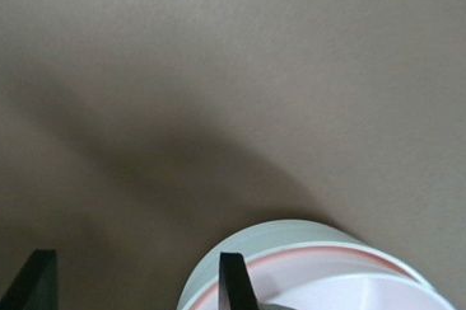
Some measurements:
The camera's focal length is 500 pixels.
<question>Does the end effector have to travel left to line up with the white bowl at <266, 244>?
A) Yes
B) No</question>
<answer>B</answer>
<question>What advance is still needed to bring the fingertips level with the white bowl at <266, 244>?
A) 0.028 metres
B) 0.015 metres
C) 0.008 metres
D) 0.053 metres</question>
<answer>A</answer>
